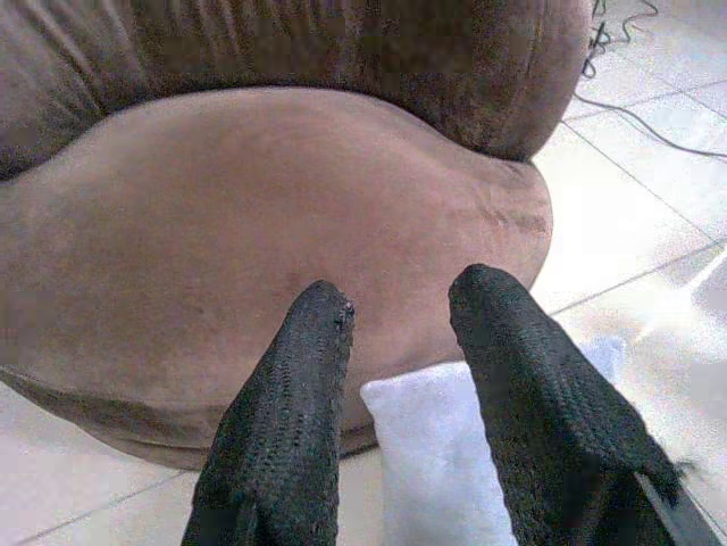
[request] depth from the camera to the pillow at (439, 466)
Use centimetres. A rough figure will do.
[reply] around 46 cm
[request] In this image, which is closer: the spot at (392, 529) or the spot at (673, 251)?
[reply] the spot at (392, 529)
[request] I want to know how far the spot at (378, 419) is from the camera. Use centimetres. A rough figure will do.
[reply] around 46 cm
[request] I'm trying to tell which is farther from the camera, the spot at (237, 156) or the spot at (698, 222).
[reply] the spot at (698, 222)
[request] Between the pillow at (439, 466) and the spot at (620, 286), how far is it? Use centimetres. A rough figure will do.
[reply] around 76 cm
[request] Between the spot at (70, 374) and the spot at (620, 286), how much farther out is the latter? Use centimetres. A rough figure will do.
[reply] around 60 cm
